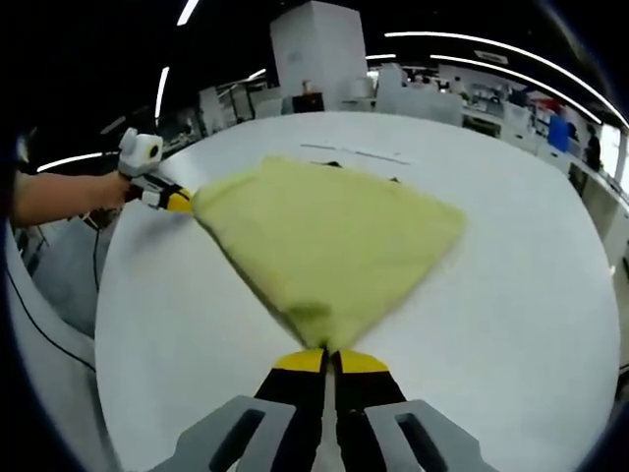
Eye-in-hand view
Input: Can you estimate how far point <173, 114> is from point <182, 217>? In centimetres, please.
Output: approximately 582.3 cm
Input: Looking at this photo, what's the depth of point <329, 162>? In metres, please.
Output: approximately 0.332 m
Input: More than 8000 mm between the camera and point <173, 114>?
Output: no
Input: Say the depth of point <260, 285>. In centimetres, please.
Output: approximately 16.4 cm
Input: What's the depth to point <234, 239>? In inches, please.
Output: approximately 8.2 in
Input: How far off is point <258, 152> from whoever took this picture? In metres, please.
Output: approximately 0.491 m
